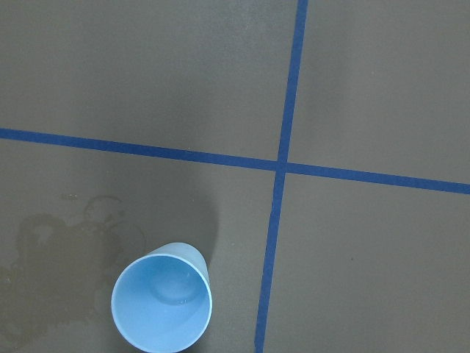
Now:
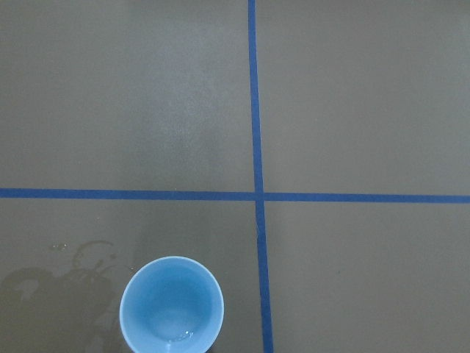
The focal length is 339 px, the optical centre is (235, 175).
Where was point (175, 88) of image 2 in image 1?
[198, 16]
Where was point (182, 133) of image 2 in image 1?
[202, 79]
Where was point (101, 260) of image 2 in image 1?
[110, 215]
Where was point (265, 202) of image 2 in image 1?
[286, 174]
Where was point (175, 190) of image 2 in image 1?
[189, 149]
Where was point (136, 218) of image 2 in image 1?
[145, 177]
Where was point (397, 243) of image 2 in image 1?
[431, 237]
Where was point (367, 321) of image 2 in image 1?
[370, 310]
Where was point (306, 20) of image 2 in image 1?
out of view
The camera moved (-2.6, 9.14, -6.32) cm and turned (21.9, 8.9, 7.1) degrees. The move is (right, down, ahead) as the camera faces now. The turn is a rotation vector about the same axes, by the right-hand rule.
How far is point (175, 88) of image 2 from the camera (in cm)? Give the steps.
Same point in image 1: (198, 16)
Lens distortion: small
Corrected for the turn = (198, 16) rotated by (-21.9, -8.9, -7.1) degrees = (138, 162)
Disparity in y = 162 - 88 = 74 px
Pixels from centre = 162 - 175 = -13 px
Depth = (focal length · move down - pixels from centre · move ahead) / disparity = (339 · 9.14 - (-13) · (-6.32)) / 74 = (3098.46 - 82.16) / 74 = 3016.3 / 74 = 40.8 cm
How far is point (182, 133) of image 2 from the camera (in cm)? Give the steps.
Same point in image 1: (202, 79)
Lens distortion: small
Corrected for the turn = (202, 79) rotated by (-21.9, -8.9, -7.1) degrees = (145, 218)
Disparity in y = 218 - 133 = 85 px
Pixels from centre = 218 - 175 = 43 px
Depth = (focal length · move down - pixels from centre · move ahead) / disparity = (339 · 9.14 - 43 · (-6.32)) / 85 = (3098.46 - (-271.76)) / 85 = 3370.22 / 85 = 39.6 cm
